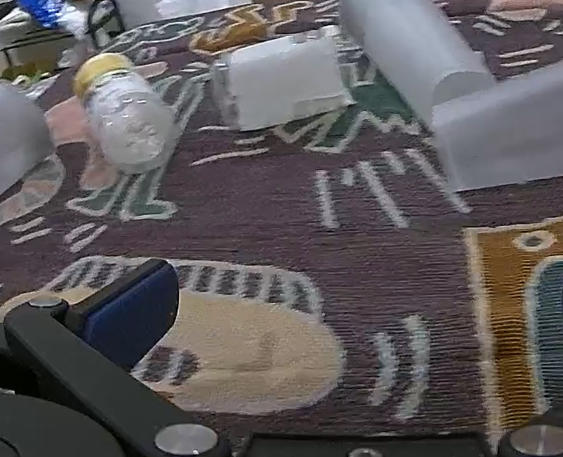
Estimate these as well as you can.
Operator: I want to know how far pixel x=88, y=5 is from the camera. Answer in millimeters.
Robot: 1860 millimeters
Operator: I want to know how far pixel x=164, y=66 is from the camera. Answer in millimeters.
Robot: 619 millimeters
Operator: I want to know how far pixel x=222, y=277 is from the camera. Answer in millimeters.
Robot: 347 millimeters
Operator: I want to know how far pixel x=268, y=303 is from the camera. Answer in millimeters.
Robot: 323 millimeters
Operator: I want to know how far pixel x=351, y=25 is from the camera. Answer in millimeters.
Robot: 488 millimeters
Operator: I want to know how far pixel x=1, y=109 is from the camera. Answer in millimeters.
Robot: 454 millimeters
